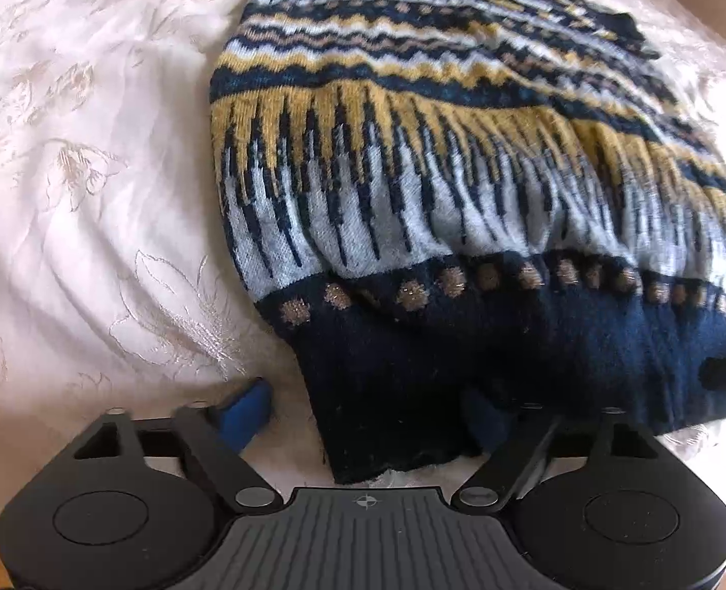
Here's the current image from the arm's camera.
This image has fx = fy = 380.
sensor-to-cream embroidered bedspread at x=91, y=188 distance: 12.6 centimeters
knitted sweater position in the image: x=471, y=173
